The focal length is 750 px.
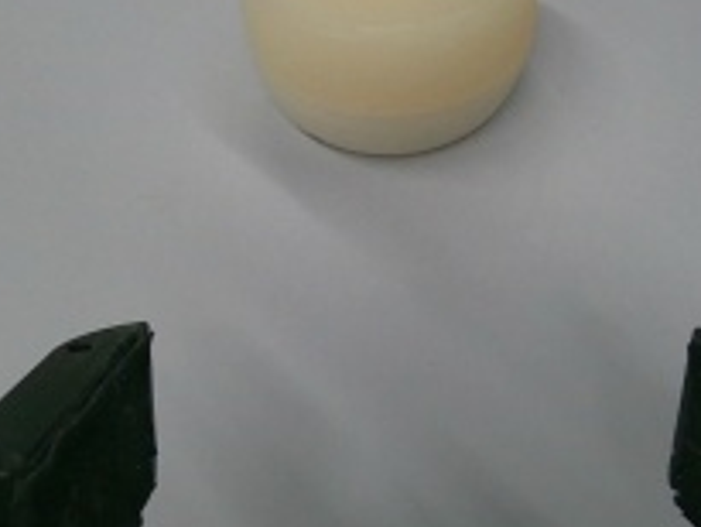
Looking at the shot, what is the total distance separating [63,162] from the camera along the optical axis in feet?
0.59

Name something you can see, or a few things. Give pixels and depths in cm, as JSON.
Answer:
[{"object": "soap", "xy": [391, 18], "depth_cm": 15.2}]

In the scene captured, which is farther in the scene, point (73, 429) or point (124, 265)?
point (124, 265)

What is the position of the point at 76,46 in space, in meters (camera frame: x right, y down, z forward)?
(-0.073, -0.058, 0.202)

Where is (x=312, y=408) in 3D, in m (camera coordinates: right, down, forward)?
(-0.007, 0.028, 0.141)

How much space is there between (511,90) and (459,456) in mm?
83

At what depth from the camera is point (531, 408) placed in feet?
0.45

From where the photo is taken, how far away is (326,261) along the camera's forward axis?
0.520 ft

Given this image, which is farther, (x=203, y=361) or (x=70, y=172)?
(x=70, y=172)

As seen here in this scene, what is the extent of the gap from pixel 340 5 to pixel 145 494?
10.7 centimetres

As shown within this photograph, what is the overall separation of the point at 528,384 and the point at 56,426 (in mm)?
95

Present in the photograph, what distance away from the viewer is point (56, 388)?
0.250ft

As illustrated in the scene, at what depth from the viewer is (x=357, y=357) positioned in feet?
0.48

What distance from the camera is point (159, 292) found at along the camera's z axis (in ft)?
0.52

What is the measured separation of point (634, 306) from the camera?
5.86 inches

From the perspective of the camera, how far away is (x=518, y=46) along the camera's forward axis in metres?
0.16

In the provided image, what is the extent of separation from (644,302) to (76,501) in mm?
117

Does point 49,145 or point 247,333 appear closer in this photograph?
point 247,333
